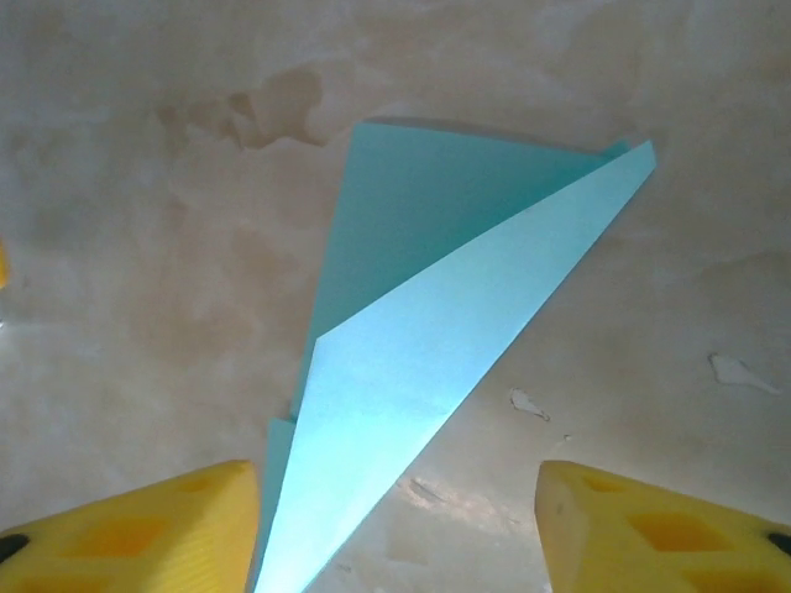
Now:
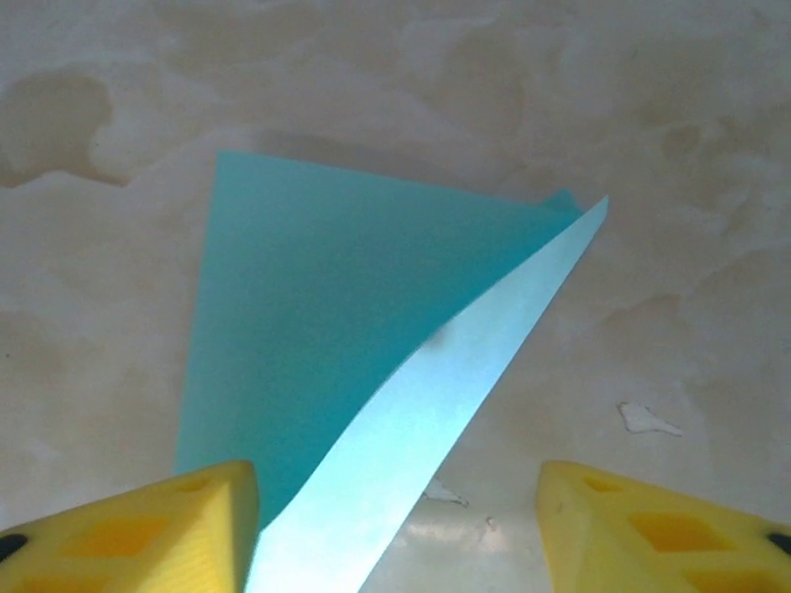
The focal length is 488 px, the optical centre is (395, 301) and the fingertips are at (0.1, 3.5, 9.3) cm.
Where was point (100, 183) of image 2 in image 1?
[309, 145]
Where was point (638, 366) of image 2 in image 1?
[735, 320]
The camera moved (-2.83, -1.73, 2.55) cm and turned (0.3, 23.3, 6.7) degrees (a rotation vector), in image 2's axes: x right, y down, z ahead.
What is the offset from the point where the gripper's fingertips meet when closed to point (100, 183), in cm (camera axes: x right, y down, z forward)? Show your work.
Match in image 1: (309, 145)
Lens distortion: too large to triangulate
Depth by eye ≈ 11.4 cm
Right of the camera = (x - centre x) * depth / focal length = (100 - 395) * 11.4 / 488 = -6.9 cm
Down from the camera = (y - centre y) * depth / focal length = (183 - 301) * 11.4 / 488 = -2.8 cm
Offset = (right, down, depth) - fingertips = (-6.9, -2.8, 11.4) - (0.1, 3.5, 9.3) = (-7.0, -6.3, 2.1) cm
Would the fingertips close on that exact spot? no
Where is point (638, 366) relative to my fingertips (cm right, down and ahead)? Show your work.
Match in image 1: (735, 320)
Lens distortion: small
Without the rotation = (735, 320) rotated by (-0.3, -23.3, -6.7) degrees = (495, 296)
Disparity in x = 495 - 638 = -143 px
Pixels from centre = 495 - 395 = 100 px
Depth = (focal length * move right - pixels from centre * move ahead) / disparity = (488 * (-2.83) - 100 * 2.55) / (-143) = (-1381.04 - 255) / (-143) = -1636.04 / (-143) = 11.4 cm
Right of the camera = (x - centre x) * depth / focal length = (638 - 395) * 11.4 / 488 = 5.7 cm
Down from the camera = (y - centre y) * depth / focal length = (366 - 301) * 11.4 / 488 = 1.5 cm
Offset = (right, down, depth) - fingertips = (5.7, 1.5, 11.4) - (0.1, 3.5, 9.3) = (5.6, -2.0, 2.1) cm
Would the fingertips close on that exact spot? no
